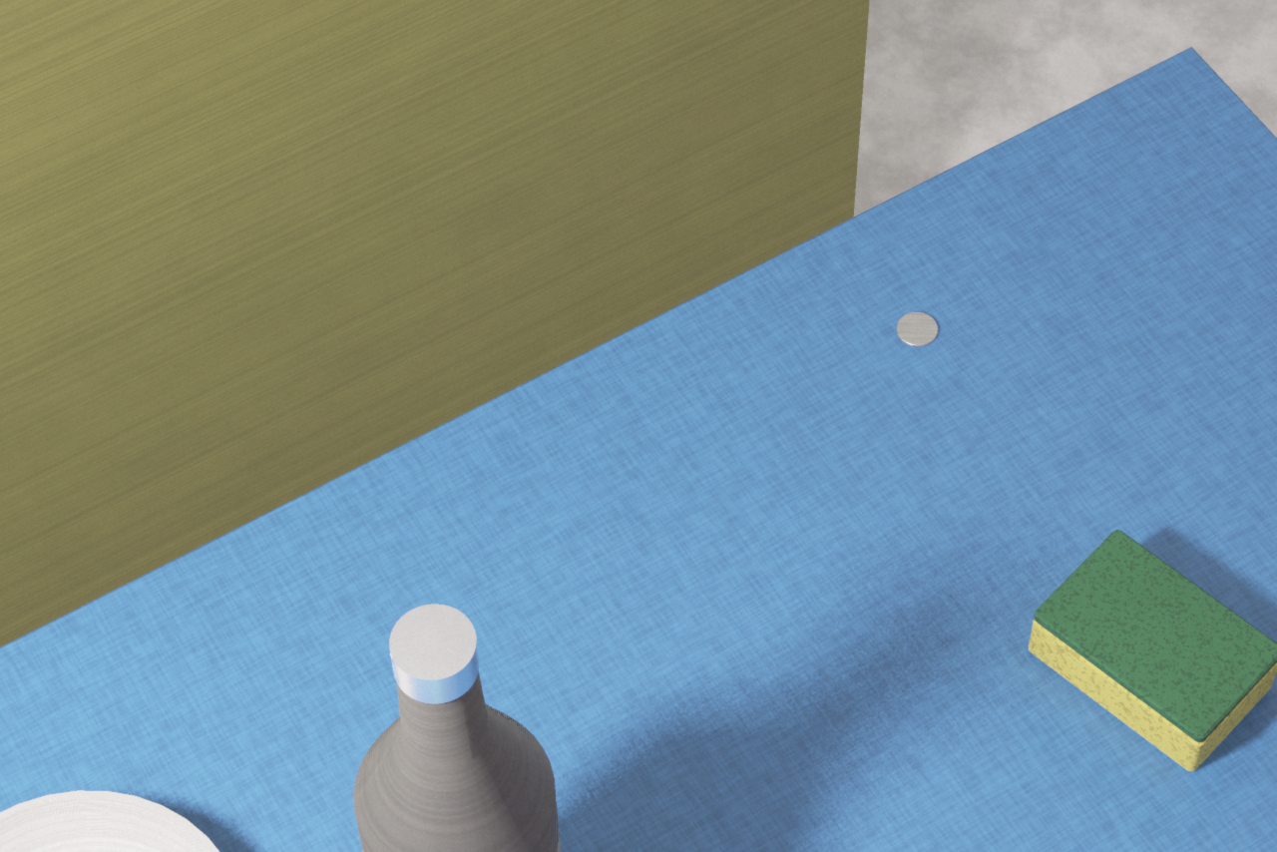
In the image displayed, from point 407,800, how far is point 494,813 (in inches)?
1.26

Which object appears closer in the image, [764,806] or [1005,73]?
[764,806]

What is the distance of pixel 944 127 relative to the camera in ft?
7.988

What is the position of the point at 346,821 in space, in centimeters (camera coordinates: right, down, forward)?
(-12.9, 17.4, 134.5)

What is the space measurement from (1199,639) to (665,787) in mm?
245

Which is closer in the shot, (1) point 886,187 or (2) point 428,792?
(2) point 428,792

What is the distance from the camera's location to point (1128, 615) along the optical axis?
53.45 inches

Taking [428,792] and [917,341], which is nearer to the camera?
[428,792]

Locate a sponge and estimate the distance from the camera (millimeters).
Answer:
(1154,649), 1348 millimeters

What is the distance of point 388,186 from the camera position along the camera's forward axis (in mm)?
1809

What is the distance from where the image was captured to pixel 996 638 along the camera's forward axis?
1391 millimetres

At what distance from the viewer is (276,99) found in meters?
1.694

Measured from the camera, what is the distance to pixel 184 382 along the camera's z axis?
184.4 cm

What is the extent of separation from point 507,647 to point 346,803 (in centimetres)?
10.4

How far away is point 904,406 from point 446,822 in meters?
0.434

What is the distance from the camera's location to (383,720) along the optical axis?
1.372 meters

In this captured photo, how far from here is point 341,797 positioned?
53.20 inches

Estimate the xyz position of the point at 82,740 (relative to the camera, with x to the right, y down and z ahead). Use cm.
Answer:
(-25.0, 14.1, 136.9)
